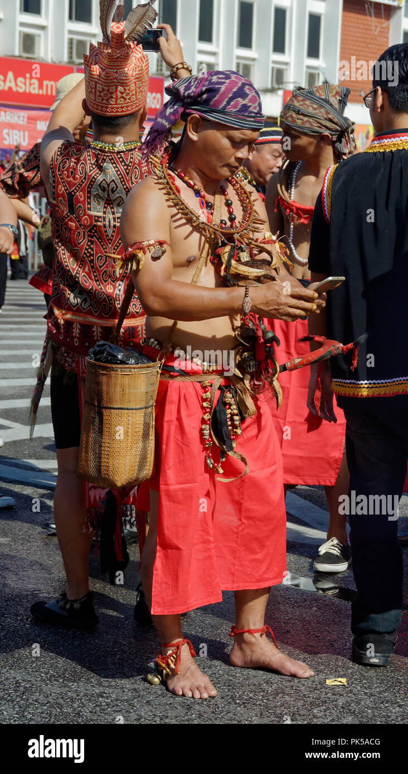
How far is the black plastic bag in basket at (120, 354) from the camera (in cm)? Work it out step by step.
Opposite edges: (89, 349), (149, 362)
True span ≈ 19.8 cm
Span in the image = sqrt((149 - 89)^2 + (362 - 349)^2) = 61 px
Focal length ≈ 910 px
Depth = focal length * true span / span in the image = 910 * 19.8 / 61 = 295.4 cm
